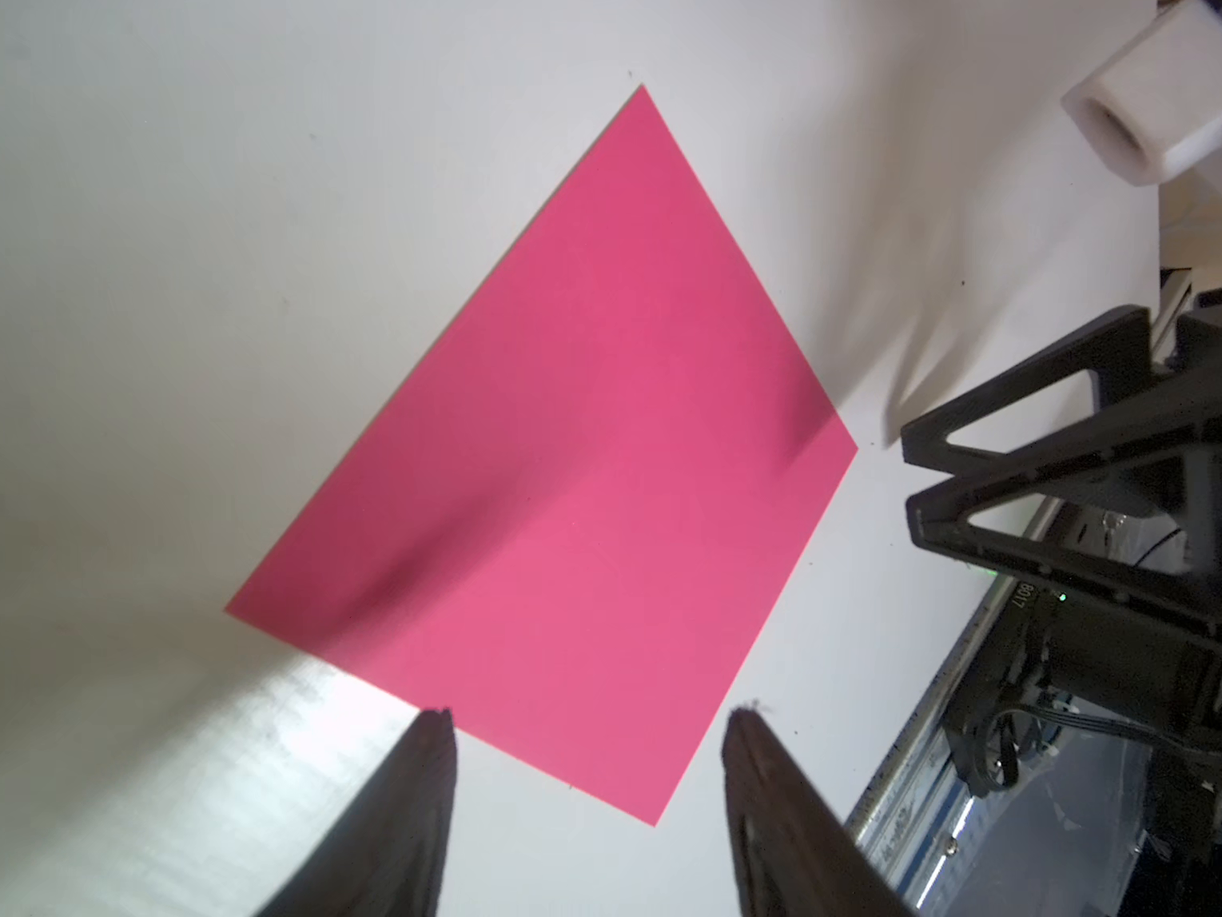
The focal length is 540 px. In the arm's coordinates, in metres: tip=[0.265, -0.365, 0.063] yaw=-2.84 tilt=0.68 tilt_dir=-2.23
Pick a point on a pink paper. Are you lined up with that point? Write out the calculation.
Pink paper: pixel (537, 559)
Spot straight below the gripper: (489, 637)
Gap right in the picture: about 0.012 m
Gap up in the picture: about 0.016 m
Picture right, in the arm's axes = (cos(yaw), sin(yaw)) = (cos(-2.84), sin(-2.84)) = (-0.955, -0.297)
Picture up, in the arm's axes = (-sin(yaw), cos(yaw)) = (0.297, -0.955)
Move = gap right * picture right + gap up * picture up = 0.012 * (-0.955, -0.297) + 0.016 * (0.297, -0.955) = (-0.007, -0.019) m
Goal = tip + move = (0.265, -0.365) + (-0.007, -0.019) = (0.258, -0.384) m
Distance to move = sqrt((-0.007)^2 + (-0.019)^2) = 0.02025 m
Lined up (within 0.02 m)? 0.02025 >= 0.02, so no
